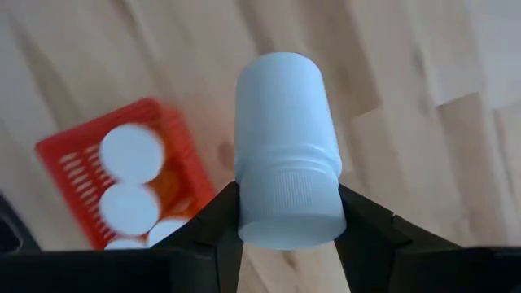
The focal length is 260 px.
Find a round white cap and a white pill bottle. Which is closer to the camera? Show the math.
Round white cap: pixel (131, 147), depth ≈ 19.2 cm
White pill bottle: pixel (288, 162), depth ≈ 8.3 cm
Depths: 8.3 < 19.2
Answer: white pill bottle
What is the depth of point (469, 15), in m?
0.216
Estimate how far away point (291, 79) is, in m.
0.104
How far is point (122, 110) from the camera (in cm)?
20.3
